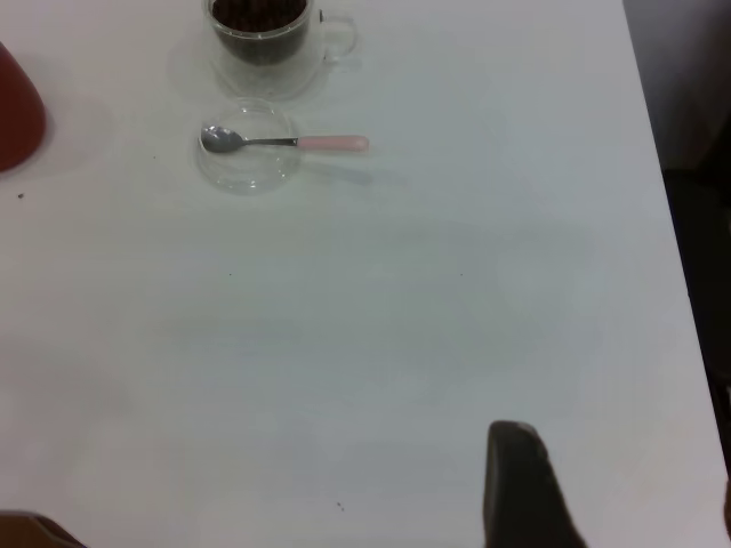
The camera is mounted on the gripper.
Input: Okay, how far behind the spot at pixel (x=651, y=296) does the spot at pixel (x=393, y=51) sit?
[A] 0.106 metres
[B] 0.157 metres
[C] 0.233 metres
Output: A
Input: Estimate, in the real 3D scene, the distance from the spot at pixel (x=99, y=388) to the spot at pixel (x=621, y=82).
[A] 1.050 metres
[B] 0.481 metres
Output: B
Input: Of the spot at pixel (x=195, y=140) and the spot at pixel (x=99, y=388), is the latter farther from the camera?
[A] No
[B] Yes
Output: A
